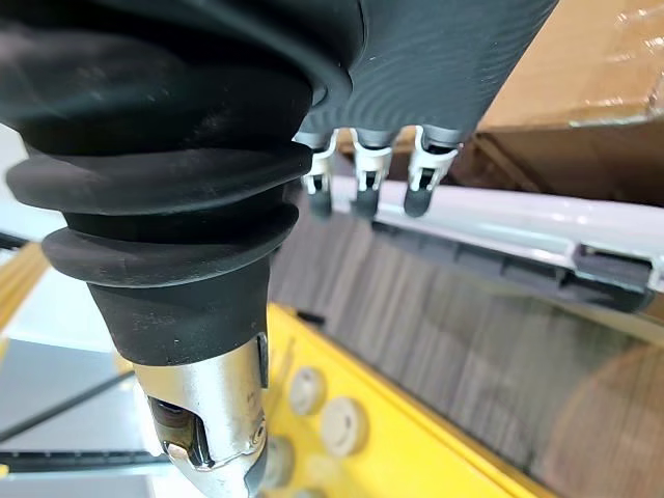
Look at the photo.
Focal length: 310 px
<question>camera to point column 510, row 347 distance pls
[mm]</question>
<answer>542</answer>
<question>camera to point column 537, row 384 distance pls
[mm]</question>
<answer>497</answer>
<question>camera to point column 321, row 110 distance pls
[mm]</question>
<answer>80</answer>
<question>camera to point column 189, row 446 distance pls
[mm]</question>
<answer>89</answer>
